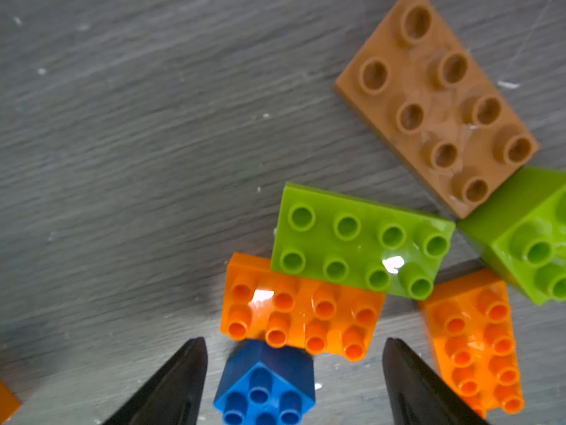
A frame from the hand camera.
From the viewpoint of someone facing the lens, which side is the blue square lego brick at column 265, row 390 on when compared to the orange rectangular brick at column 414, row 83, left or right?
Answer: Right
Which of the blue square lego brick at column 265, row 390 or the orange rectangular brick at column 414, row 83 would a right-to-left scan of the image pass over second?
Answer: The blue square lego brick
